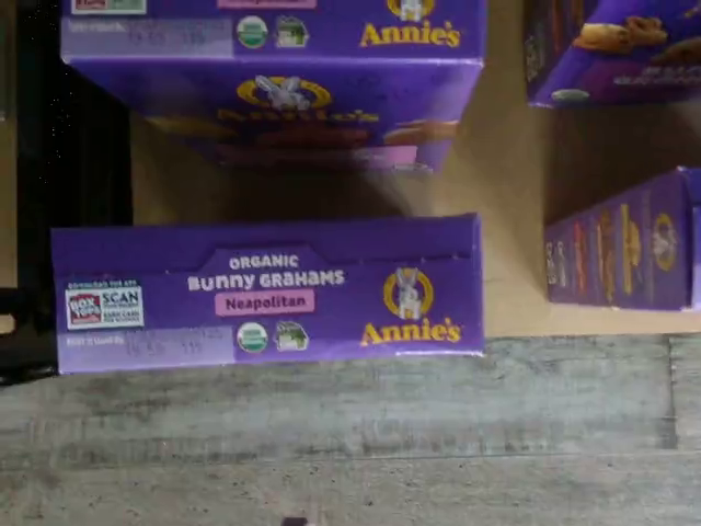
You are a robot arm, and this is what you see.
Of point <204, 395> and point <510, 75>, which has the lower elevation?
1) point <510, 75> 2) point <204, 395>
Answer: 2) point <204, 395>
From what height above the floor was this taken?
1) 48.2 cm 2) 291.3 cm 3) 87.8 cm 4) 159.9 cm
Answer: 1) 48.2 cm
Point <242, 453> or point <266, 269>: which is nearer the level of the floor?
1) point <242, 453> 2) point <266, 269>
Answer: 1) point <242, 453>
